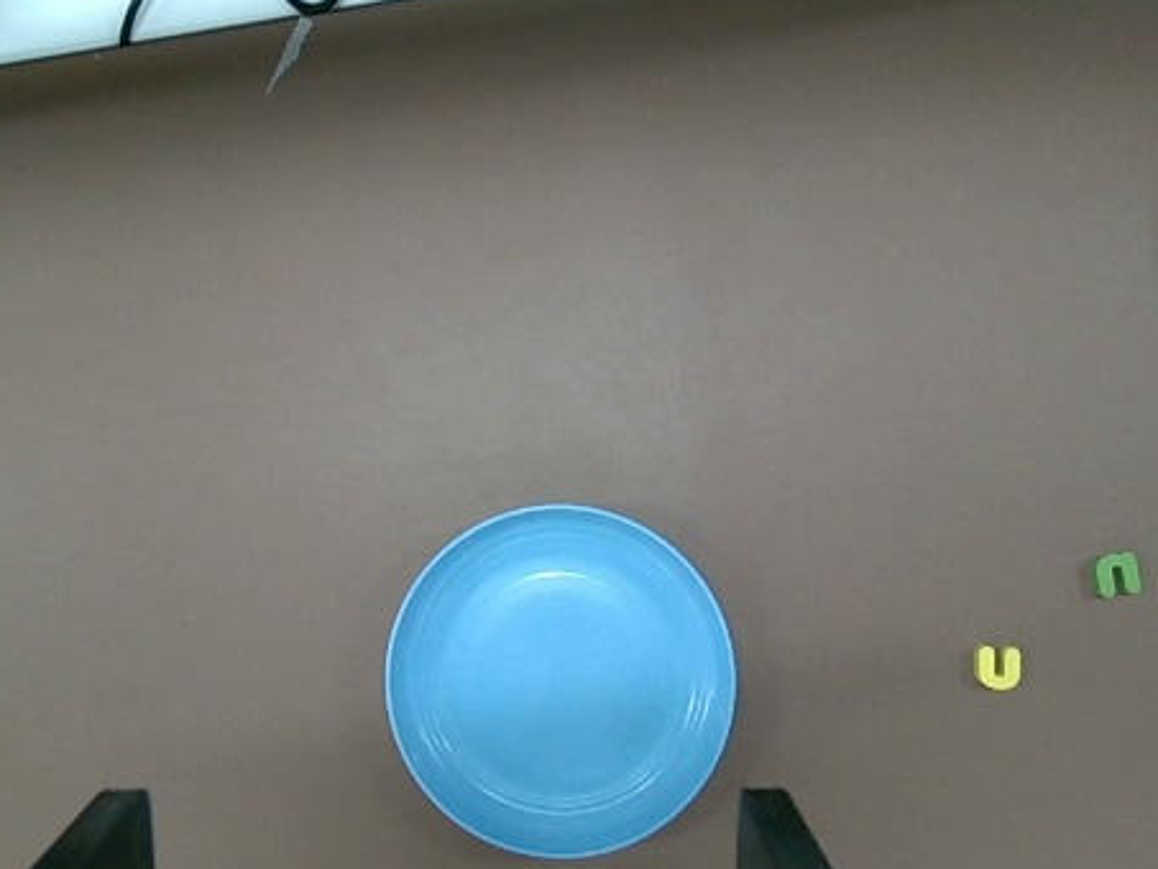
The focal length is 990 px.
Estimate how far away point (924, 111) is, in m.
0.597
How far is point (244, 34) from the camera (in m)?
0.627
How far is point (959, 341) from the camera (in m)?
0.585
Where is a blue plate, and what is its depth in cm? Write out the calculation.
Location: (563, 665)
Endpoints: (561, 507), (561, 857)
Span in pixels = 857 - 507 = 350 px
Actual span ≈ 19.8 cm
Depth = focal length * actual span / span in pixels = 990 * 19.8 / 350 = 56.0 cm
